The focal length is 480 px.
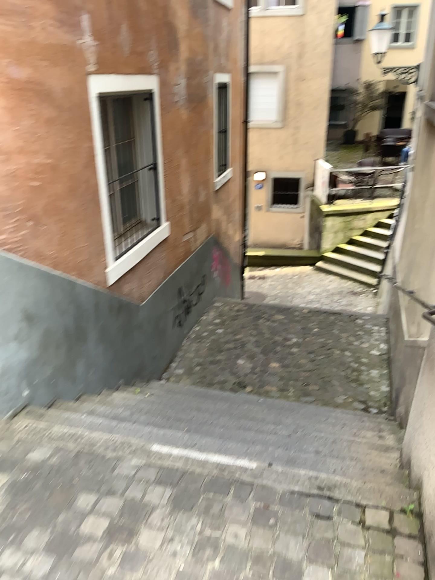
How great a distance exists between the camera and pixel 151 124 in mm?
4480

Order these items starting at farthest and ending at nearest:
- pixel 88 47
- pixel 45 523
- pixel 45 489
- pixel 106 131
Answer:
pixel 106 131 → pixel 88 47 → pixel 45 489 → pixel 45 523

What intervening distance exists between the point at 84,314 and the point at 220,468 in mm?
1721

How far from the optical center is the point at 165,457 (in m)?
2.25

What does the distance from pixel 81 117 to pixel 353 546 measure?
9.39ft

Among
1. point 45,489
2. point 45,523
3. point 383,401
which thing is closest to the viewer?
point 45,523

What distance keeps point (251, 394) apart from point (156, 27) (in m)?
3.51

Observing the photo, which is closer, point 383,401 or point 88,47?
point 88,47

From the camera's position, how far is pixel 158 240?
491 centimetres

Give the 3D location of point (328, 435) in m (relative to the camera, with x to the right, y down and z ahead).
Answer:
(0.73, 0.99, 3.17)

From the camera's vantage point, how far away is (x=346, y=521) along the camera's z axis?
1846mm

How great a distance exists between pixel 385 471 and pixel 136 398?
1997mm

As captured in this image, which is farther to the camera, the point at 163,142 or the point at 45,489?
the point at 163,142

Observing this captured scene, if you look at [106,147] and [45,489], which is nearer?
[45,489]

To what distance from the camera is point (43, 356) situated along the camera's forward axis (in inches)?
116

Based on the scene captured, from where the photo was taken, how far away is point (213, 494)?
1973 mm

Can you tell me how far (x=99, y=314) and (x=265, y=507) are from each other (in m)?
2.20

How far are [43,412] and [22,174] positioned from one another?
136 cm

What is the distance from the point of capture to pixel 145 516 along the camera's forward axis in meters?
1.85

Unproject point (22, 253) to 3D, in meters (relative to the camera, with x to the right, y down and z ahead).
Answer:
(-1.07, -0.17, 2.68)

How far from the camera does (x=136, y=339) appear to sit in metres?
4.52

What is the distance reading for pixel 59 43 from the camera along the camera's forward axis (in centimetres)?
286

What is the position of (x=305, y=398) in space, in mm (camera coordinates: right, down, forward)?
(863, 1113, 4676)
